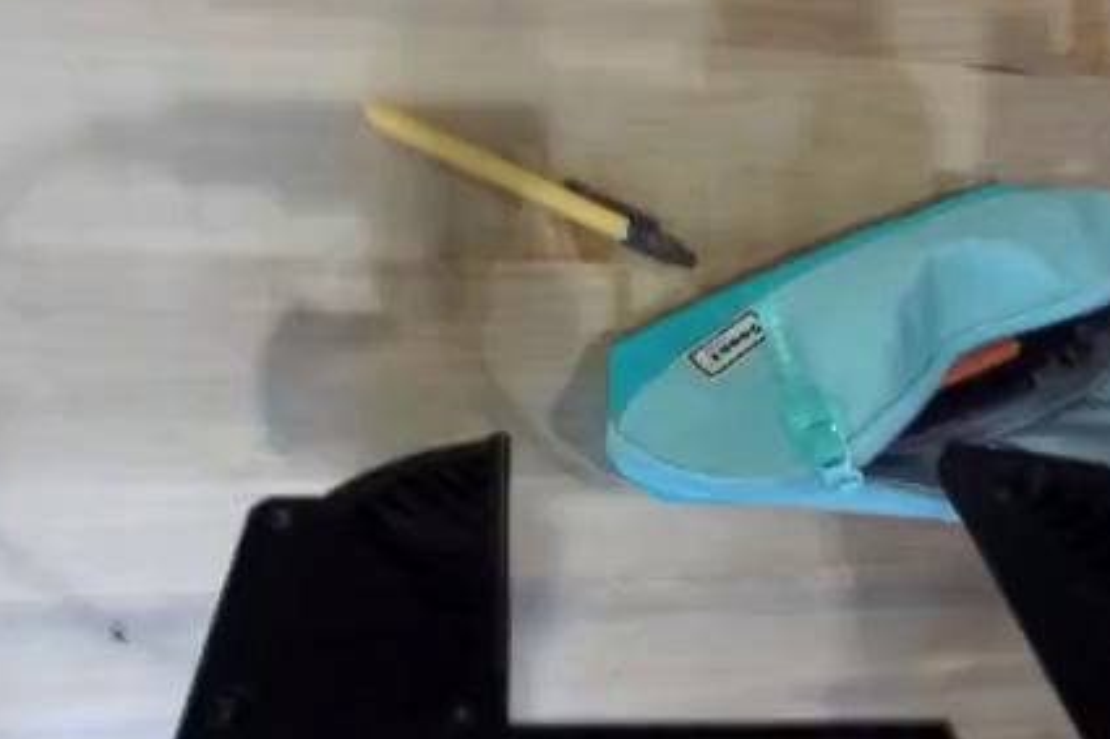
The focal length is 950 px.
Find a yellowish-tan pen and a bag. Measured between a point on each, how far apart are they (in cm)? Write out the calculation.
Yellowish-tan pen: at (570, 199), depth ≈ 38.2 cm
Bag: at (787, 406), depth ≈ 33.7 cm
Gap across the image ≈ 11.1 cm
Depth gap = 38.2 - 33.7 = 4.5 cm
Total distance = sqrt(gap across the image^2 + depth gap^2) = sqrt(11.1^2 + 4.5^2) = 12.0 cm
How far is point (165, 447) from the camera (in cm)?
37.0
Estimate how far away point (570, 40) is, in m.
0.381
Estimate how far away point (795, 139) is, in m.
0.407
